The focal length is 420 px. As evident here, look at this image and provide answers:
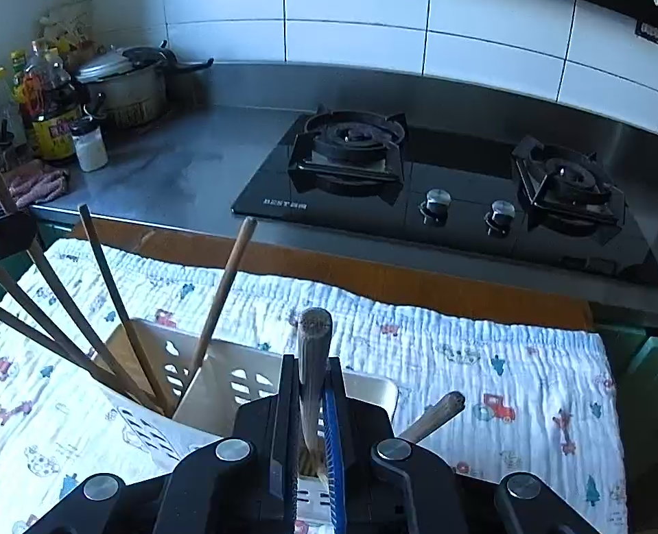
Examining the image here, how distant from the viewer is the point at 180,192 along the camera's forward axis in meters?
0.697

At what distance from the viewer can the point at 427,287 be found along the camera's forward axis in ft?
1.722

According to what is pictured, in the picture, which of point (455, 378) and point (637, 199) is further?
point (637, 199)

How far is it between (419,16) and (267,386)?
85.0cm

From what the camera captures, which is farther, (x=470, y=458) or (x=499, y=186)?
(x=499, y=186)

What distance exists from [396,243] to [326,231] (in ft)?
0.342

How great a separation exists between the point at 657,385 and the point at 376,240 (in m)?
0.575

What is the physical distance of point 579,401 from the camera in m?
0.381

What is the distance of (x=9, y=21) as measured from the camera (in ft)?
2.278

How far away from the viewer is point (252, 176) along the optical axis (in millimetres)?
742

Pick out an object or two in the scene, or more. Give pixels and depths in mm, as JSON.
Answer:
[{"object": "printed cloth", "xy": [512, 380], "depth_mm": 408}, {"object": "white slotted plastic holder", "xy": [231, 380], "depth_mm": 291}]

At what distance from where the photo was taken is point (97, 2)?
2.895 ft

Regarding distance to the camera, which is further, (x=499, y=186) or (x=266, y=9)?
(x=266, y=9)

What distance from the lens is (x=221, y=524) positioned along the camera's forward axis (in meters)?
0.061

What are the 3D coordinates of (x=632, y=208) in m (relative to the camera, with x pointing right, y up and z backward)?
(0.650, 0.123, -0.725)

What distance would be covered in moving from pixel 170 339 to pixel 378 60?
0.836 meters

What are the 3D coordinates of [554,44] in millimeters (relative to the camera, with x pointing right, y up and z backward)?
(510, 492, -751)

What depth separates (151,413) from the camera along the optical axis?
0.225 metres
